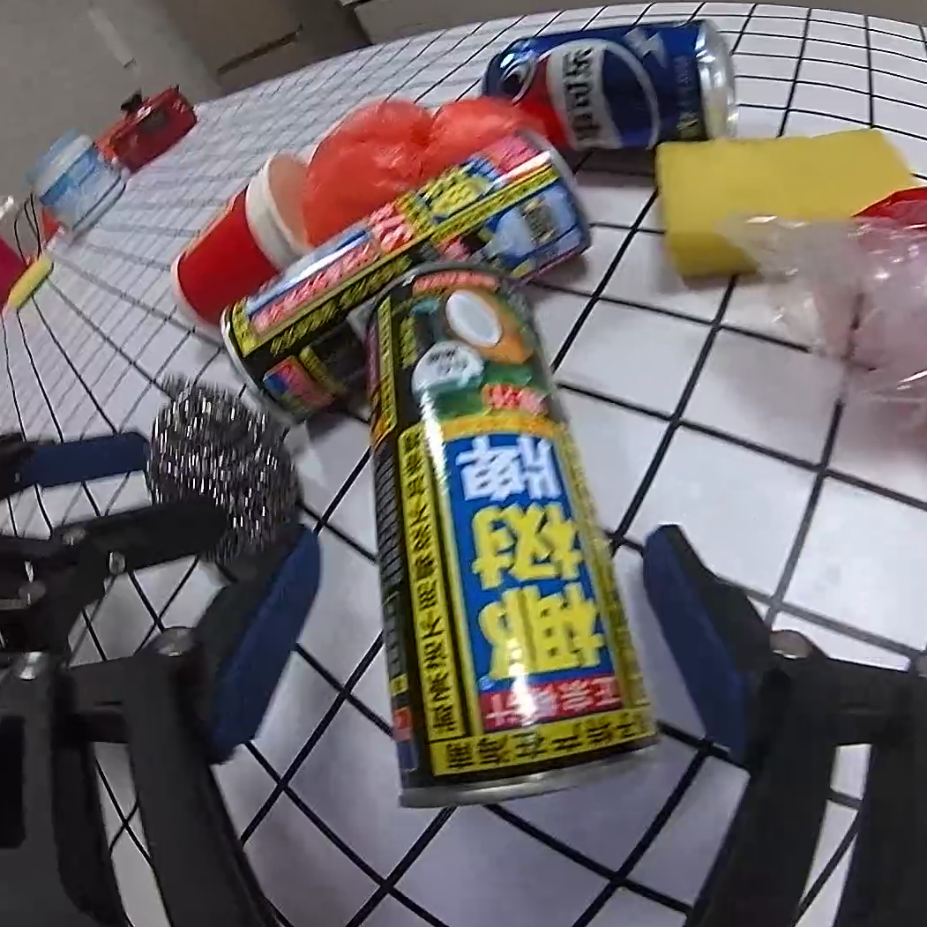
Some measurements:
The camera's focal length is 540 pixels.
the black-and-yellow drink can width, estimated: 4.3 cm
